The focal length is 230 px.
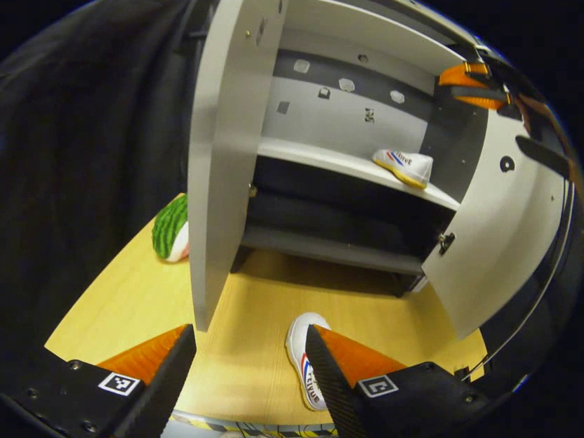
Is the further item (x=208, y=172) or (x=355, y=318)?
(x=355, y=318)

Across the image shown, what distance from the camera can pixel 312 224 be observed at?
1.885 feet

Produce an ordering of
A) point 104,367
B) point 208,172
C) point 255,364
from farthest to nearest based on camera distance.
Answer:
point 255,364 → point 208,172 → point 104,367

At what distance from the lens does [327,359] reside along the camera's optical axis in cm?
9.9

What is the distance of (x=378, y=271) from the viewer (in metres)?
0.65

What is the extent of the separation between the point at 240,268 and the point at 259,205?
7.84 inches

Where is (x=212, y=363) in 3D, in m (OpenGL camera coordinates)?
(-0.124, -0.278, -0.288)

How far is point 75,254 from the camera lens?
0.43 m

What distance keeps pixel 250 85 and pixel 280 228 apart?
14.74 inches

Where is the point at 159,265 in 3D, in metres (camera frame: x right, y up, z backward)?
(-0.317, -0.126, -0.462)

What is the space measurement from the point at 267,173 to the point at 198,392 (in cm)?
64.4

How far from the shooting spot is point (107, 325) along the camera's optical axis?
27.1 cm

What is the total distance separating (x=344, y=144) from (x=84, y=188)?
2.517 ft

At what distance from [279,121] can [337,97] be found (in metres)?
0.18

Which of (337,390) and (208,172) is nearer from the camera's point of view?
(337,390)

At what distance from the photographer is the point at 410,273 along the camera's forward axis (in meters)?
0.49

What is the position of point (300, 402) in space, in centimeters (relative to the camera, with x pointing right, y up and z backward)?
(3.4, -34.1, -25.4)

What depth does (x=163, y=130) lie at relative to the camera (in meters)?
0.71

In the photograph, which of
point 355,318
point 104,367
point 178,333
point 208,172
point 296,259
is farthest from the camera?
point 296,259

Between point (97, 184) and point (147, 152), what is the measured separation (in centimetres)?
26.2

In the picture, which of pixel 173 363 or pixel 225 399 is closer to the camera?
pixel 173 363

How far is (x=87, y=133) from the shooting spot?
0.39 metres

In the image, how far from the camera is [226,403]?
0.732 feet
